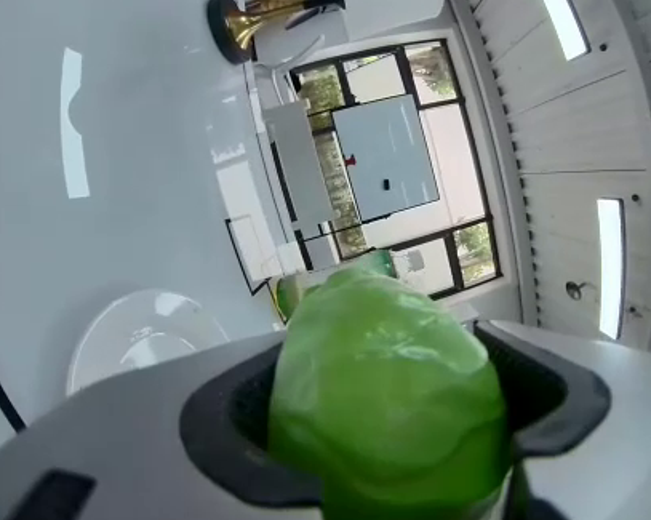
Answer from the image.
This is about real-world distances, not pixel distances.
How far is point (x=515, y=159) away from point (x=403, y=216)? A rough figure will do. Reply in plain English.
1.6 m
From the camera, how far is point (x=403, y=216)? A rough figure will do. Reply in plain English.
Point (x=403, y=216) sits about 2.9 m away.
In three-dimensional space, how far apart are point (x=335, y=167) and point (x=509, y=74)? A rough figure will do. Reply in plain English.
About 2.4 m apart.
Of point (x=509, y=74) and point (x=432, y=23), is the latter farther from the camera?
yes
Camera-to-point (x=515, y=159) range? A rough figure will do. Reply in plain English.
Maybe 2.1 m.
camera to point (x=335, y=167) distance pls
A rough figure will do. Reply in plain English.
It's about 2.8 m away.
